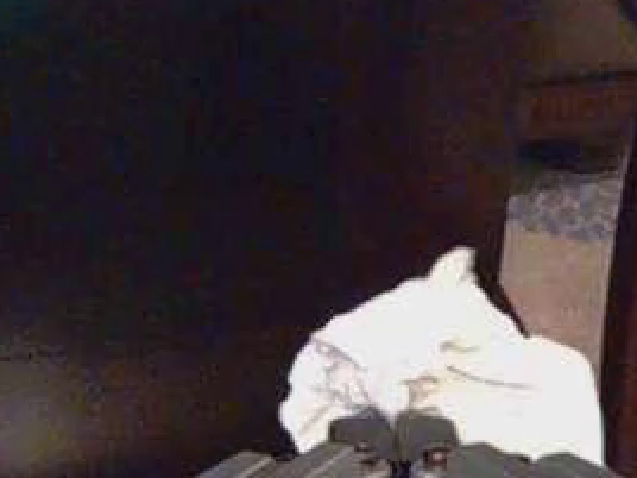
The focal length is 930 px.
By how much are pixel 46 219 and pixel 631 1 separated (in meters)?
0.792

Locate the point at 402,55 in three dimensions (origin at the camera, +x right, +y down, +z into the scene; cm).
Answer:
(7.5, -16.3, 82.1)

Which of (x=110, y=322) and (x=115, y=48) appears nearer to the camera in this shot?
(x=115, y=48)

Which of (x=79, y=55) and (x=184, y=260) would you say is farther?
(x=184, y=260)

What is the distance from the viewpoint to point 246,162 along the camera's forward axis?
831mm

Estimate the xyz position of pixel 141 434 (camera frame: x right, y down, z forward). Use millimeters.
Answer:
(-158, 174, 841)

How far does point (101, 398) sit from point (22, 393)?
6.8 centimetres

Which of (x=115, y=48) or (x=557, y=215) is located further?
(x=557, y=215)

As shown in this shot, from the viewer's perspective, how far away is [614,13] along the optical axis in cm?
118.7

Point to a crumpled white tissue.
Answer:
[429, 362]

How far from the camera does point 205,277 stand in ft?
2.864

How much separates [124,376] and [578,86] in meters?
0.736

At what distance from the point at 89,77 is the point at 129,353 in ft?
0.869

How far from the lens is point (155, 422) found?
2.790 ft

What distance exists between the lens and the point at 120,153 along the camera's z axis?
0.795m

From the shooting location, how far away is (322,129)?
2.744ft

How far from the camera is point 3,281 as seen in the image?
2.619ft

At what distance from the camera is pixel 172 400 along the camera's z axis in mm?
865
